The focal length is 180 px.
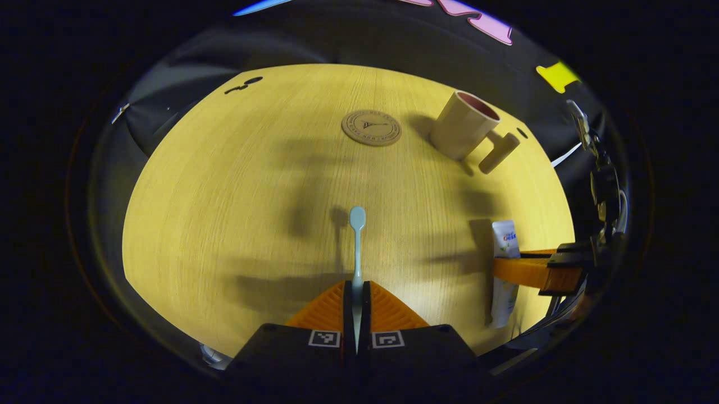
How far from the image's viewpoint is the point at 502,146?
0.156m

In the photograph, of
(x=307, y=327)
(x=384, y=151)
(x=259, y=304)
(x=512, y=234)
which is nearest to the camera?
(x=307, y=327)

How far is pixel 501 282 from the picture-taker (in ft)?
0.444

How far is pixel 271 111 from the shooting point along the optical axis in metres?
0.248

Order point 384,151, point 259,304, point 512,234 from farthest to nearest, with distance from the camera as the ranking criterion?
point 384,151 > point 512,234 > point 259,304

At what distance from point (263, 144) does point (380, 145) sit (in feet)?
0.539

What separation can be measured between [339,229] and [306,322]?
11.2 cm

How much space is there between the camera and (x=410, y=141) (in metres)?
0.247

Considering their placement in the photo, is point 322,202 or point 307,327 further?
point 322,202

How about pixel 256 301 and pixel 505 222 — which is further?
pixel 505 222

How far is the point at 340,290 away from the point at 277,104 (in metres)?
0.348

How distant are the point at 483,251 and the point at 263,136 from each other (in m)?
0.355

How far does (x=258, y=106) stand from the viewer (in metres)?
0.254

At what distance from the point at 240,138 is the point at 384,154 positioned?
0.219m

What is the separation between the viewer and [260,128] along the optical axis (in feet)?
0.745

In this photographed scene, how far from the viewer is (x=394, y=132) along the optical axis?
250 mm

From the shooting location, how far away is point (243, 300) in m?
0.130

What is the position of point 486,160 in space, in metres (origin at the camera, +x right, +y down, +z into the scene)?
(0.175, -0.071, 0.194)

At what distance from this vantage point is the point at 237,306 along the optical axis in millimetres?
125

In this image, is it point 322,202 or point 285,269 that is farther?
point 322,202

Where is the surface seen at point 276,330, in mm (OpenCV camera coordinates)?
(-39, 67, 59)

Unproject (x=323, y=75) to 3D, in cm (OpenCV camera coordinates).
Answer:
(-8.7, -37.4, 33.2)

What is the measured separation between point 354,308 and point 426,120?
0.339 metres
